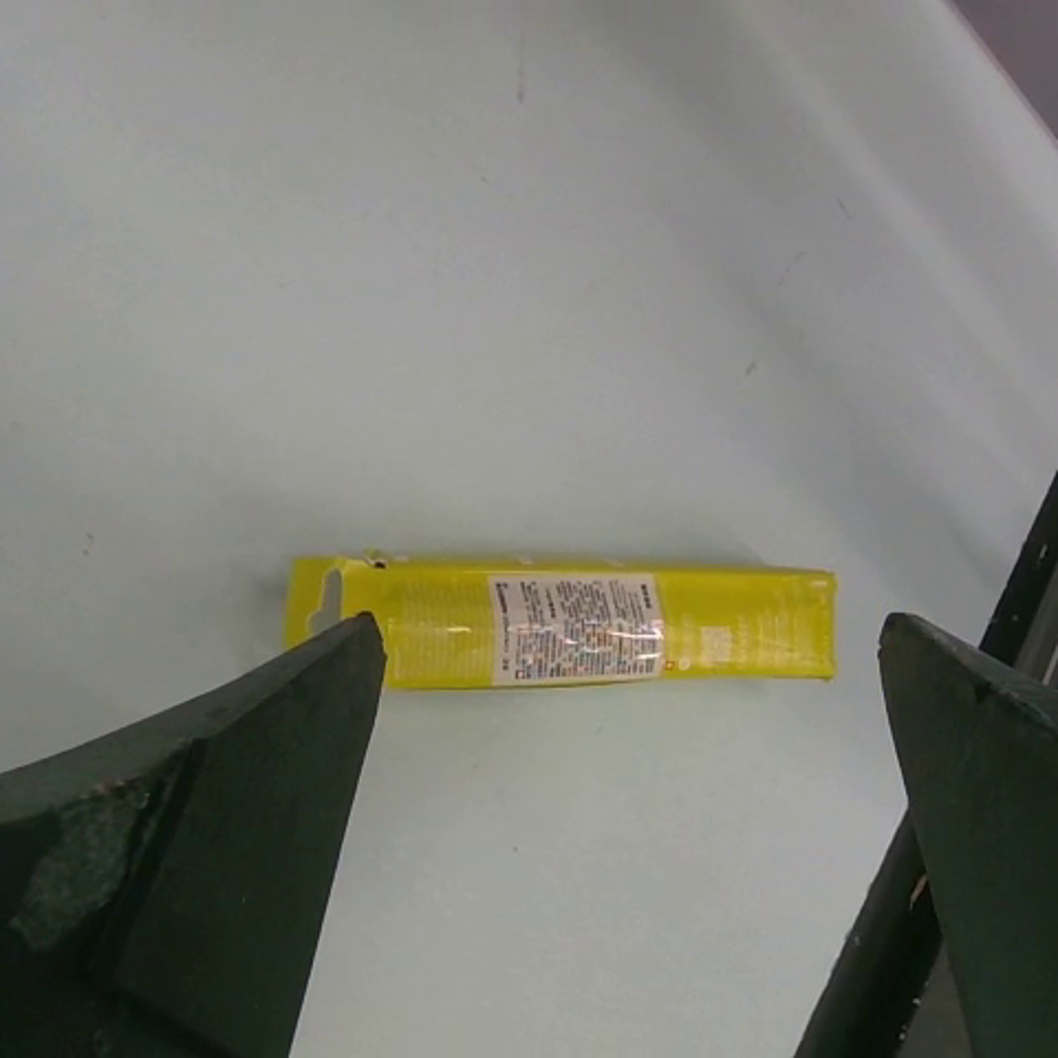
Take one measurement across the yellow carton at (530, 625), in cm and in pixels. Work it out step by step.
True span: about 17.6 cm
Endpoints: (287, 618), (831, 635)
Span in the image = sqrt((831 - 287)^2 + (635 - 618)^2) = 544 px
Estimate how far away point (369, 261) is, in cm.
28.5
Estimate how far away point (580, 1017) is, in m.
0.274
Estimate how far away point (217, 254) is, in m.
0.262
